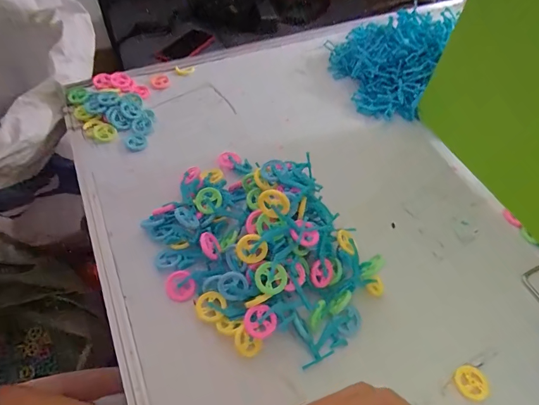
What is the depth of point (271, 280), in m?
0.340
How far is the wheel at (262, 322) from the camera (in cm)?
34.1
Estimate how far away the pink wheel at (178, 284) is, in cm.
37.8
